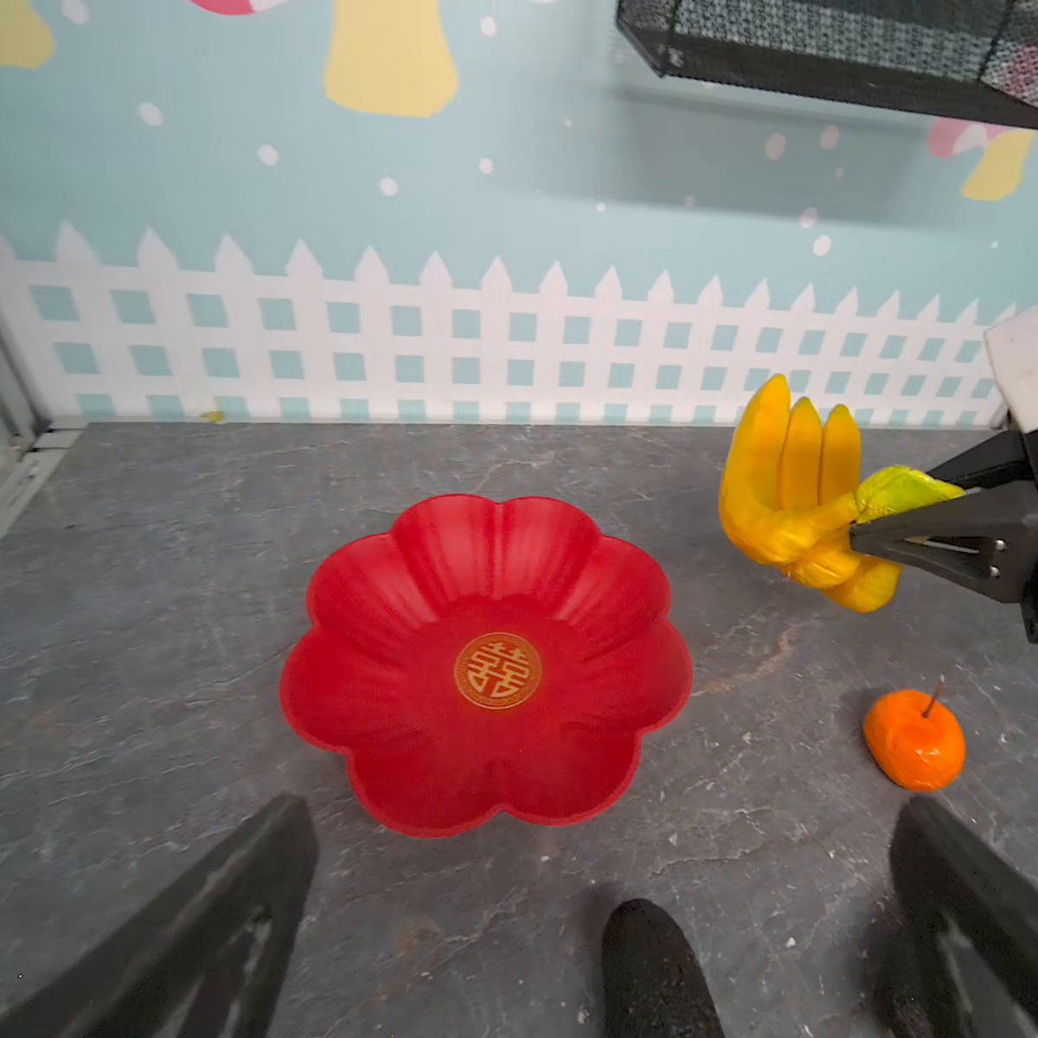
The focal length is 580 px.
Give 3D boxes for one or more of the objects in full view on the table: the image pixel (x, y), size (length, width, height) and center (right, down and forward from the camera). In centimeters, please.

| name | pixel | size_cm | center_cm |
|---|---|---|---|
| red flower-shaped plate | [470, 660] | [24.1, 23.3, 4.5] | [-1.4, 8.4, 40.7] |

